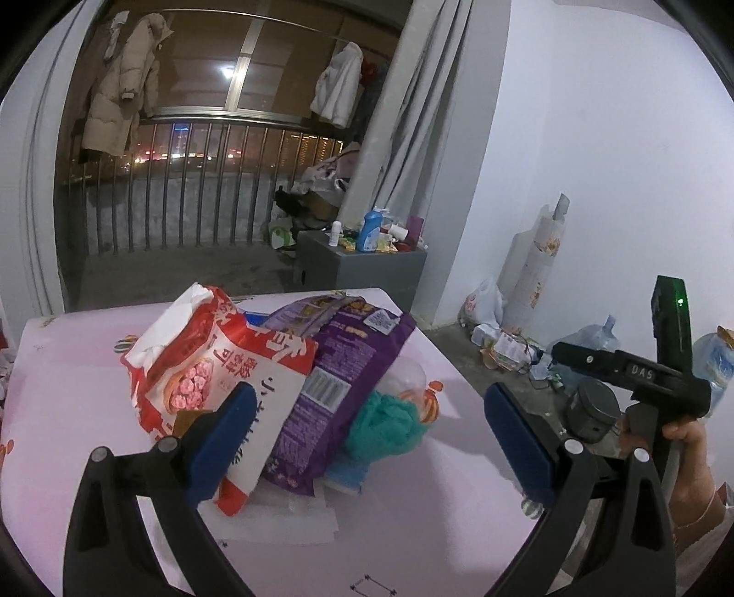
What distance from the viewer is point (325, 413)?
0.193 meters

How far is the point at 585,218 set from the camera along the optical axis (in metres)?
1.180

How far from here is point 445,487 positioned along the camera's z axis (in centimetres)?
24.0

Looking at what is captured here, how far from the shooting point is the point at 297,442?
187 millimetres

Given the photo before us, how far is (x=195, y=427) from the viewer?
2.85 inches

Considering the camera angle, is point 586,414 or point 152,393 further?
point 586,414

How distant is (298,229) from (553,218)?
1.650 metres

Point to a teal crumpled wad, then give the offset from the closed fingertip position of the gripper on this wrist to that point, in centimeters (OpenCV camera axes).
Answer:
(390,420), offset (1.7, 4.4, 5.8)

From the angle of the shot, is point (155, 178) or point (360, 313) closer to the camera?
point (360, 313)

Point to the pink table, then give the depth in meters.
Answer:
(413, 542), 0.181 meters

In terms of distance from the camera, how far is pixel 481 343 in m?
1.445

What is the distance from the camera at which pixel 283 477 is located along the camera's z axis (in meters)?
0.191

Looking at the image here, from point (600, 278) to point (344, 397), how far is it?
5.394 ft

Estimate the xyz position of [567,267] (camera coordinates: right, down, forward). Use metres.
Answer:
(1.155, -0.238, 1.315)

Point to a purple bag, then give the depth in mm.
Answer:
(335, 394), 199 mm

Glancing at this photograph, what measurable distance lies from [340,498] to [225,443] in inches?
7.35

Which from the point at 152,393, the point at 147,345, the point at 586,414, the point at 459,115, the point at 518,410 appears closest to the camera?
the point at 518,410

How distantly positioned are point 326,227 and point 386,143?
0.592 m

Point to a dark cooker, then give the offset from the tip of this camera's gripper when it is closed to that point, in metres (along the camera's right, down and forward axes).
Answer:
[591,409], offset (0.940, 0.384, 0.717)

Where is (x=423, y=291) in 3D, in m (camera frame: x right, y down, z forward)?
(0.319, -0.098, 1.567)

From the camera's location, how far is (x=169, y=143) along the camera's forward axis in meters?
1.412
